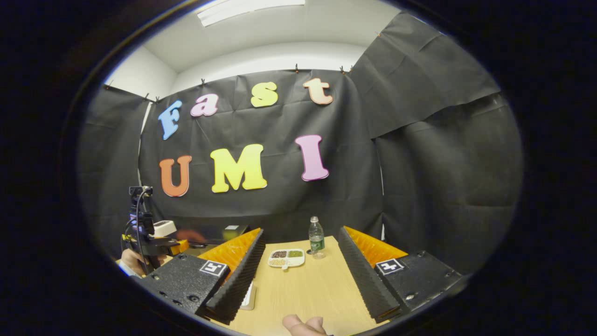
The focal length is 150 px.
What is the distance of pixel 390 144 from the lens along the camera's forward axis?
76.6 cm

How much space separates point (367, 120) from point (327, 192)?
653mm

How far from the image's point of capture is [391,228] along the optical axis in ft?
2.64

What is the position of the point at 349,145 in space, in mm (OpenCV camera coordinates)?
(345, -203, 972)

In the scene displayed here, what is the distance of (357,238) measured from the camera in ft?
0.39

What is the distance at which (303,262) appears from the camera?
498 mm

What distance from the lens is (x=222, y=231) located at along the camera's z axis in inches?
19.19

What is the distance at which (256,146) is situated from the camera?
917 millimetres

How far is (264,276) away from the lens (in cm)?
41.0

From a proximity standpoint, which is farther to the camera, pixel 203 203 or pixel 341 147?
pixel 341 147

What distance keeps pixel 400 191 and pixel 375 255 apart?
0.83 meters

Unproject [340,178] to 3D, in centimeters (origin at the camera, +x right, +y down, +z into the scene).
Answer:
(27.3, 5.4, 96.9)

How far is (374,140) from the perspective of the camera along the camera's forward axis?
3.048 feet

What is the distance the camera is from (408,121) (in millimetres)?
559

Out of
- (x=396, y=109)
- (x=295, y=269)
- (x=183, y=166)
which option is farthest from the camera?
(x=183, y=166)

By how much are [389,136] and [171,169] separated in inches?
57.15

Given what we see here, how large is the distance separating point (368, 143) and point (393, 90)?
0.46 metres

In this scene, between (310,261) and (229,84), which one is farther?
(229,84)

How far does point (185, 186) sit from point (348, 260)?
1.04 meters

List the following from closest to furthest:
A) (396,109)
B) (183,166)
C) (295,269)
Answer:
1. (295,269)
2. (396,109)
3. (183,166)

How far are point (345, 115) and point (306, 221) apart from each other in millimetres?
878

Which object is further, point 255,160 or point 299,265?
point 255,160

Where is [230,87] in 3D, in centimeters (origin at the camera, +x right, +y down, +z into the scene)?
(-53.4, -73.5, 89.2)
